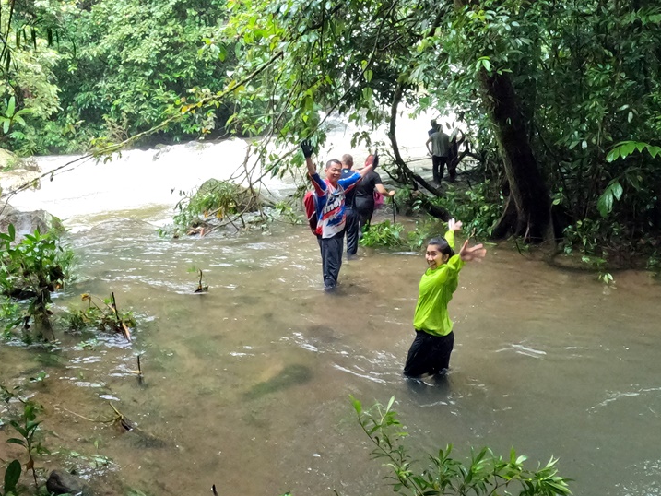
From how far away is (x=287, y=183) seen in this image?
17.5m

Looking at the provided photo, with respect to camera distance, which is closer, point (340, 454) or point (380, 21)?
point (340, 454)

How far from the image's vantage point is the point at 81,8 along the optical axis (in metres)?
25.4

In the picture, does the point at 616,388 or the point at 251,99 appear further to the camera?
the point at 251,99

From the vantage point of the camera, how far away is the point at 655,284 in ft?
28.0

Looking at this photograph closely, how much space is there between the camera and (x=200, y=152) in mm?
20977

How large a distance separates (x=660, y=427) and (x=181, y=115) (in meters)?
5.24

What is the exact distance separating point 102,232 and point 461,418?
29.1ft

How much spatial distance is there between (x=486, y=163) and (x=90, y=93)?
1694 centimetres

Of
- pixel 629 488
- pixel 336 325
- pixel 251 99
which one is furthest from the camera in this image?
pixel 251 99

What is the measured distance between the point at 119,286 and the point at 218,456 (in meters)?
4.52

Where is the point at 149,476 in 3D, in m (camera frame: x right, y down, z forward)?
(-1.13, 1.42, 4.36)

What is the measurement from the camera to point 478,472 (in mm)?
3495

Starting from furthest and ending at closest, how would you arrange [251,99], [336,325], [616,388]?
[251,99] > [336,325] > [616,388]

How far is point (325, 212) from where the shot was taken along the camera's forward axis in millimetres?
8348

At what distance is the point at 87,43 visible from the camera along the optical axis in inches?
950

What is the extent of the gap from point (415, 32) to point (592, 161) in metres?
3.13

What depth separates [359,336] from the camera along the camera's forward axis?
279 inches

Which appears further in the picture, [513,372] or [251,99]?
[251,99]

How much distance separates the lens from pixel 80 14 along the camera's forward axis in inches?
950

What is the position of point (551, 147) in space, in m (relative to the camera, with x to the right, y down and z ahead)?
(3.17, -1.44, 9.86)

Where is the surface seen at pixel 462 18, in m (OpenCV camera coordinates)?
(1.55, -2.69, 7.99)

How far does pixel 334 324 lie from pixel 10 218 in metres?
7.60
